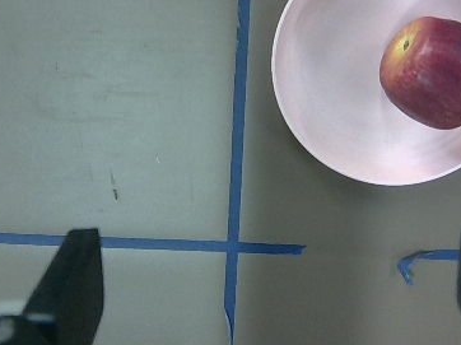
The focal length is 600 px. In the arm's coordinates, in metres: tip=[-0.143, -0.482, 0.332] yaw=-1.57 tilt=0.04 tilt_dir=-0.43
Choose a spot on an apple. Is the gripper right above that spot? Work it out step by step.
Apple: pixel (439, 70)
Spot straight below the gripper: (252, 79)
Error right in the image ≈ 0.126 m
Error up in the image ≈ 0.015 m
Image right, in the arm's axes = (cos(yaw), sin(yaw)) = (cos(-1.57), sin(-1.57)) = (0.001, -1.000)
Image up, in the arm's axes = (-sin(yaw), cos(yaw)) = (1.000, 0.001)
Move = error right * image right + error up * image up = 0.126 * (0.001, -1.000) + 0.015 * (1.000, 0.001) = (0.015, -0.126) m
Target = tip + move = (-0.143, -0.482) + (0.015, -0.126) = (-0.128, -0.608) m
Distance to move = sqrt(0.015^2 + (-0.126)^2) = 0.127 m
Lined up (within 0.02 m)? 0.127 >= 0.02, so no
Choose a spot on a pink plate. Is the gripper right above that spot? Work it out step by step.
Pink plate: pixel (340, 51)
Spot straight below the gripper: (252, 79)
Error right in the image ≈ 0.071 m
Error up in the image ≈ 0.022 m
Image right, in the arm's axes = (cos(yaw), sin(yaw)) = (cos(-1.57), sin(-1.57)) = (0.001, -1.000)
Image up, in the arm's axes = (-sin(yaw), cos(yaw)) = (1.000, 0.001)
Move = error right * image right + error up * image up = 0.071 * (0.001, -1.000) + 0.022 * (1.000, 0.001) = (0.022, -0.071) m
Target = tip + move = (-0.143, -0.482) + (0.022, -0.071) = (-0.121, -0.553) m
Distance to move = sqrt(0.022^2 + (-0.071)^2) = 0.074 m
Lined up (within 0.02 m)? 0.074 >= 0.02, so no
